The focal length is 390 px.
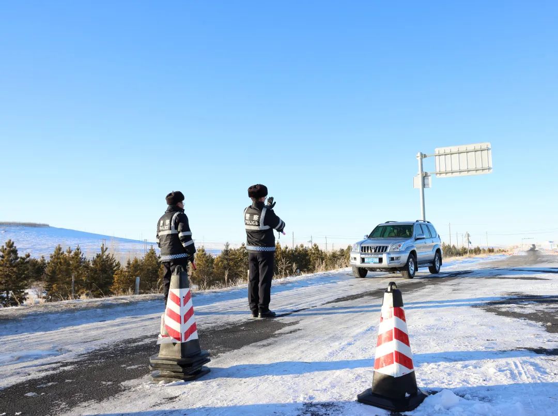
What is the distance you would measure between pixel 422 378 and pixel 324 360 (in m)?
0.99

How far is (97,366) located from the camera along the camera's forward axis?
13.4 ft

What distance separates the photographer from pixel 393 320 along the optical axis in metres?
2.96

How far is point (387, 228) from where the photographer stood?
14.1 metres

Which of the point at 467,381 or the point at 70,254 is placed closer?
the point at 467,381

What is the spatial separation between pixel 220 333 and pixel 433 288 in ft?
22.4

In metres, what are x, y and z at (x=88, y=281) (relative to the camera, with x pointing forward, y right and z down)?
(45.25, -21.95, 8.50)

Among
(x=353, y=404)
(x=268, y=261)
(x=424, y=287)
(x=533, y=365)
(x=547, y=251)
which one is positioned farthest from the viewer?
(x=547, y=251)

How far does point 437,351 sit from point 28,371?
13.7ft

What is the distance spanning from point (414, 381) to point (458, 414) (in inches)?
14.5

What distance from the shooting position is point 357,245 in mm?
13172

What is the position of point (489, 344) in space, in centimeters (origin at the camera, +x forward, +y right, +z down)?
(433, 231, 151)

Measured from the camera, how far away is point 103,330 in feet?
20.0

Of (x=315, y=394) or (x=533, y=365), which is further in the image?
(x=533, y=365)

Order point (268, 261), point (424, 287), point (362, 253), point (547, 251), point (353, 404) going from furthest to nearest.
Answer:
point (547, 251) > point (362, 253) > point (424, 287) > point (268, 261) > point (353, 404)

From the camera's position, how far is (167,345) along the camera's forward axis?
365 centimetres

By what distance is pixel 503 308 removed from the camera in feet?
22.0

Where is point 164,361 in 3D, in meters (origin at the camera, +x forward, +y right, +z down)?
(3.54, -1.03, 1.38)

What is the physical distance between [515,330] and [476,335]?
0.67 meters

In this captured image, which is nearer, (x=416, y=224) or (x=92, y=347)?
(x=92, y=347)

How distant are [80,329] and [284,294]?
5.03 m

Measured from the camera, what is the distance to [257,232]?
6.52m

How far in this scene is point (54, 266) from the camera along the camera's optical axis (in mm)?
47562
